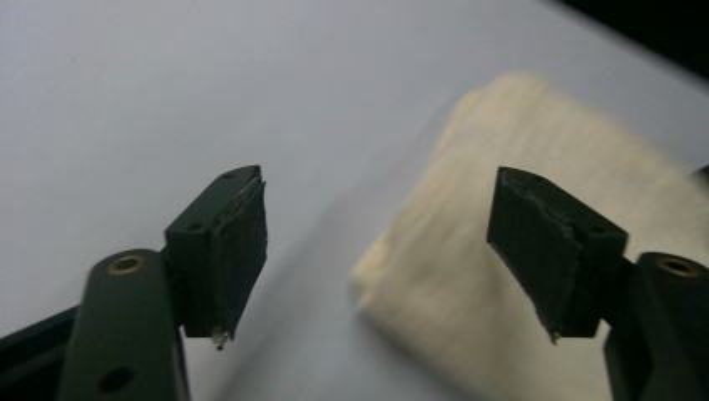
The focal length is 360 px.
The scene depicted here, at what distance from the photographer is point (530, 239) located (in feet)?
0.293

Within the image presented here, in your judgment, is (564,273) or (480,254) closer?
(564,273)

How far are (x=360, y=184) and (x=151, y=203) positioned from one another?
83 mm

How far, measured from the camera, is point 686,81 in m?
0.240

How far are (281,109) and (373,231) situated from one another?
73 millimetres

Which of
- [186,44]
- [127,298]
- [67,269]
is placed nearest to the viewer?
[127,298]

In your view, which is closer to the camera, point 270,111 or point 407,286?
point 407,286

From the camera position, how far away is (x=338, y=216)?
0.148 meters

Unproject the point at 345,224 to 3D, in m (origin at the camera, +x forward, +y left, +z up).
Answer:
(0.147, 0.004, -0.010)

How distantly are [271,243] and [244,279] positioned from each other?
5.2 cm

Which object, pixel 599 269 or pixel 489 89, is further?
pixel 489 89

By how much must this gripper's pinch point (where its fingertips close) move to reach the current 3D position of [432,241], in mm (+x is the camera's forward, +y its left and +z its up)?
(34, -26, -21)

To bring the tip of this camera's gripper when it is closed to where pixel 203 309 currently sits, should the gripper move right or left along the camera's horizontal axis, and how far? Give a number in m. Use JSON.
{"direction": "left", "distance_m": 0.036}

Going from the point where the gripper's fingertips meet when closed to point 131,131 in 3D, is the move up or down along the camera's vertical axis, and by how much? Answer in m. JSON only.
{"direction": "up", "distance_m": 0.025}

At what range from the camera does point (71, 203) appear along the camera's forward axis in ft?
0.446

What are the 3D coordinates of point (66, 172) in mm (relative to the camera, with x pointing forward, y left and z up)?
(142, 114, 11)

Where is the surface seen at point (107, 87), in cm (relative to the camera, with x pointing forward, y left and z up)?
(16.4, 11.2, 5.1)

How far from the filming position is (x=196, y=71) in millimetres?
176

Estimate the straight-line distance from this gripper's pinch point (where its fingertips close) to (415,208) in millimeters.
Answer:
47

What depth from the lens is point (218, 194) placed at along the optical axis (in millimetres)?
85

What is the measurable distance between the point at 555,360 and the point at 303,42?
18.6 centimetres

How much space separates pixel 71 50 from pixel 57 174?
2.78 inches

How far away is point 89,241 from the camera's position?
130mm

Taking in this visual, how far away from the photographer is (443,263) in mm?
139

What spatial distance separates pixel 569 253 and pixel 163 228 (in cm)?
13.2

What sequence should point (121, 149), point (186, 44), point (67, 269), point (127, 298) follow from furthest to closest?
point (186, 44)
point (121, 149)
point (67, 269)
point (127, 298)

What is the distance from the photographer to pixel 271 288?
0.432 ft
